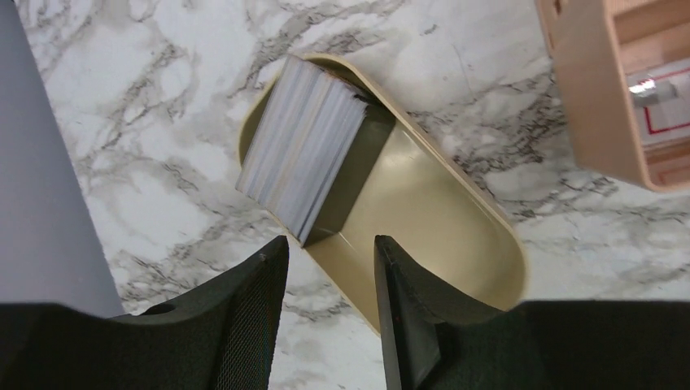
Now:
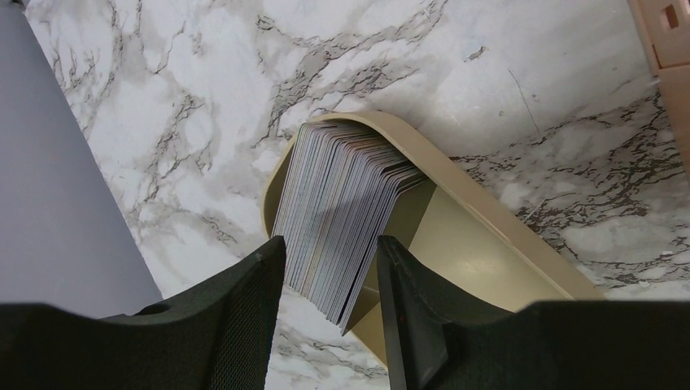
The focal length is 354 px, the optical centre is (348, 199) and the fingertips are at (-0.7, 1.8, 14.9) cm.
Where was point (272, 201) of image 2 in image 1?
[246, 139]
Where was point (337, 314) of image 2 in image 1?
[298, 228]
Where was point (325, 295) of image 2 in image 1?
[289, 210]
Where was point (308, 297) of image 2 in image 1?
[274, 211]
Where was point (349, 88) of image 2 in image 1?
[325, 50]
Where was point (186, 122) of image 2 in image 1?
[164, 70]
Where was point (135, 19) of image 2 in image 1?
out of view
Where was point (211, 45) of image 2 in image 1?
[202, 1]
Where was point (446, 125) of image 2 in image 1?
[402, 85]
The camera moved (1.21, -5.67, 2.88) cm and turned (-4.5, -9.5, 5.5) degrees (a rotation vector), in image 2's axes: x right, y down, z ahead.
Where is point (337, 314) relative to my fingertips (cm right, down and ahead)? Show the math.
Same point in image 1: (298, 228)
Lens distortion: small
With the camera's turn undone = (298, 228) rotated by (4.5, 9.5, -5.5) degrees = (359, 202)
Shift in y = 202 - 314 = -112 px
Pixels from centre = 202 - 199 = 3 px
Depth = (focal length × move down - pixels from centre × move ahead) / shift = (354 × (-5.67) - 3 × 2.88) / (-112) = (-2007.18 - 8.64) / (-112) = -2015.82 / (-112) = 18.0 cm
Right of the camera = (x - centre x) × depth / focal length = (337 - 348) × 18.0 / 354 = -0.6 cm
Down from the camera = (y - centre y) × depth / focal length = (314 - 199) × 18.0 / 354 = 5.8 cm
Offset = (right, down, depth) - fingertips = (-0.6, 5.8, 18.0) - (-0.7, 1.8, 14.9) = (0.1, 4.0, 3.1) cm
Is that point where the fingertips would close? no
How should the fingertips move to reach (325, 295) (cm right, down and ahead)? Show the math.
Same point in image 1: (289, 210)
Lens distortion: small
With the camera's turn undone = (289, 210) rotated by (4.5, 9.5, -5.5) degrees = (348, 185)
Shift in y = 185 - 295 = -110 px
Pixels from centre = 185 - 199 = -14 px
Depth = (focal length × move down - pixels from centre × move ahead) / shift = (354 × (-5.67) - (-14) × 2.88) / (-110) = (-2007.18 - (-40.32)) / (-110) = -1966.86 / (-110) = 17.9 cm
Right of the camera = (x - centre x) × depth / focal length = (325 - 348) × 17.9 / 354 = -1.2 cm
Down from the camera = (y - centre y) × depth / focal length = (295 - 199) × 17.9 / 354 = 4.9 cm
Offset = (right, down, depth) - fingertips = (-1.2, 4.9, 17.9) - (-0.7, 1.8, 14.9) = (-0.5, 3.1, 3.0) cm
Is that point where the fingertips would close? no
